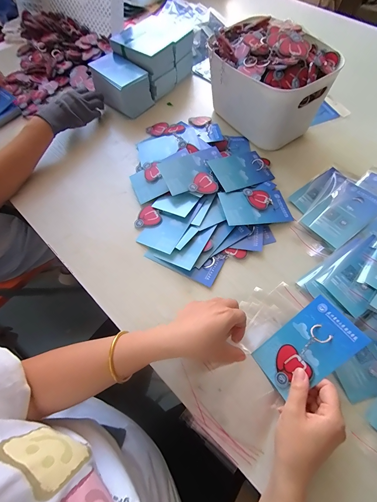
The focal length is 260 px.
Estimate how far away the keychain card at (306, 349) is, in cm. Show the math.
Endpoints: (269, 381), (347, 317)
Real size ≈ 13.7 cm
Size in the image = √((347 - 269)² + (381 - 317)²) = 101 px
Depth = focal length · real size / size in the image = 260 · 13.7 / 101 = 35.3 cm
